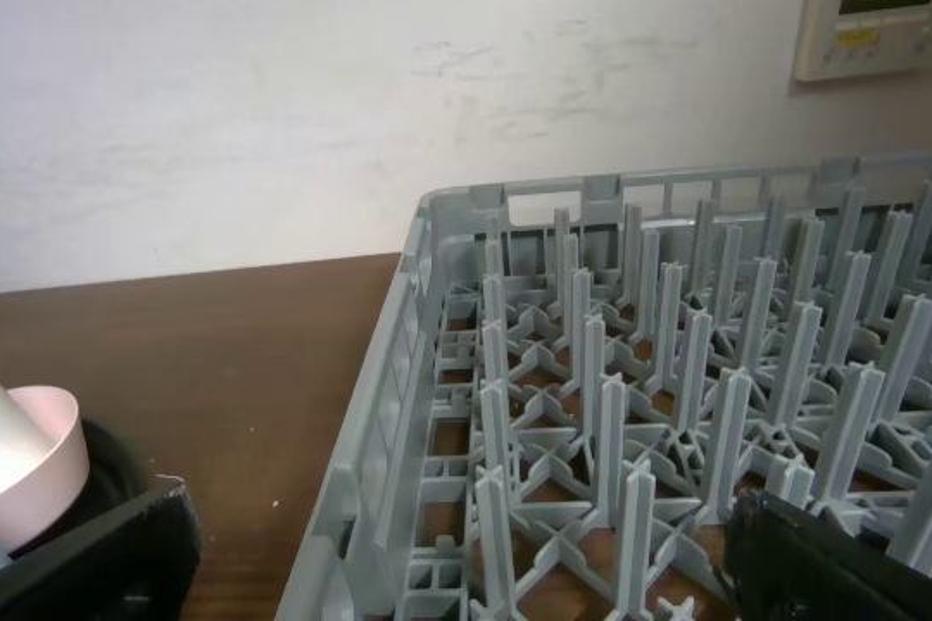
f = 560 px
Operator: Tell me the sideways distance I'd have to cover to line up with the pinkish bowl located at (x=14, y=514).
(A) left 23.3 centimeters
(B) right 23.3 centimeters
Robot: (A)
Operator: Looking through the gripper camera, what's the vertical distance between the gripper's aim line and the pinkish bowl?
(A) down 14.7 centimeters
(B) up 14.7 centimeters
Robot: (A)
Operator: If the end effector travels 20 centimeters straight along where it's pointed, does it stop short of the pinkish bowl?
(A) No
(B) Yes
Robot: (A)
